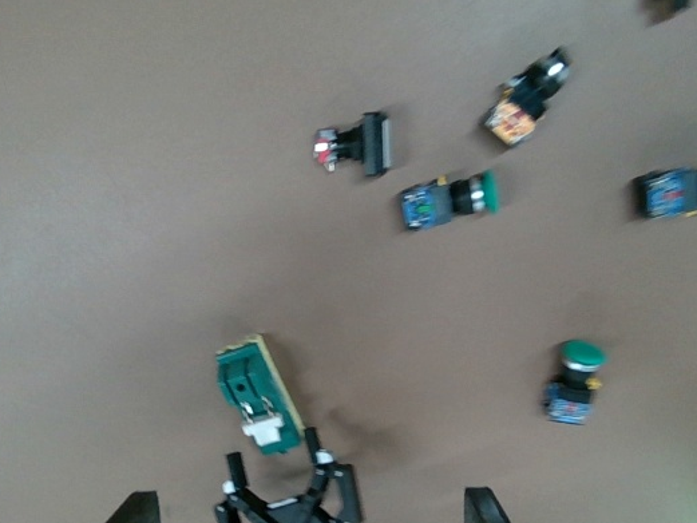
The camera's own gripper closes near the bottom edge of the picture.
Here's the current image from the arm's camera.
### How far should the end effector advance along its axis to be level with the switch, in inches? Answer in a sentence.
That'd be 12.6 inches.

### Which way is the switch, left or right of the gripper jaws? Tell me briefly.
Easy: left.

